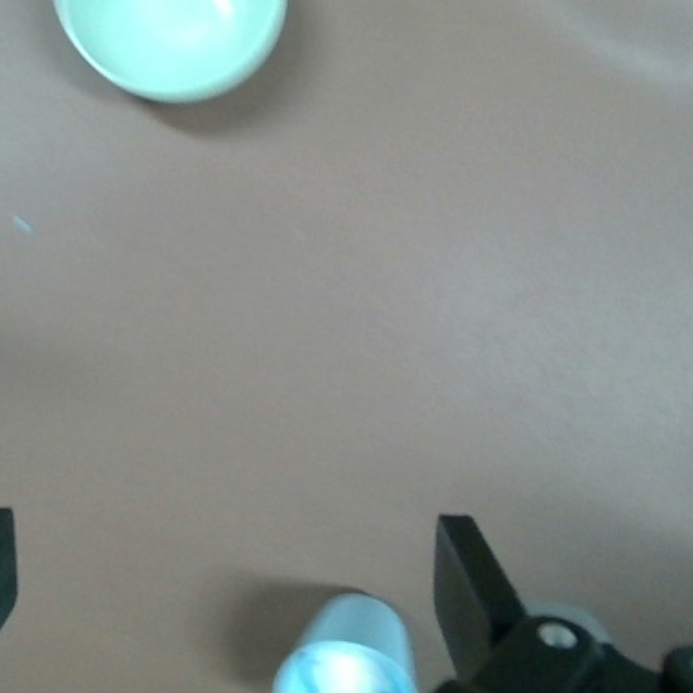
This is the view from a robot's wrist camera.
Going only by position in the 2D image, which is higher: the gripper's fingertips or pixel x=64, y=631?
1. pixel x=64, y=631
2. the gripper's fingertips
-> 2.
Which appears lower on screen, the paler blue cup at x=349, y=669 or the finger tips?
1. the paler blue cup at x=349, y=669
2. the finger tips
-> 1.
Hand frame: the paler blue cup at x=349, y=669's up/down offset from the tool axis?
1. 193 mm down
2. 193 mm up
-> 1.
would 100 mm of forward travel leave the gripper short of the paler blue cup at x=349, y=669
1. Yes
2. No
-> 1.
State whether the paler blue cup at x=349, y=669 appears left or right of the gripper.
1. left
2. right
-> 2.
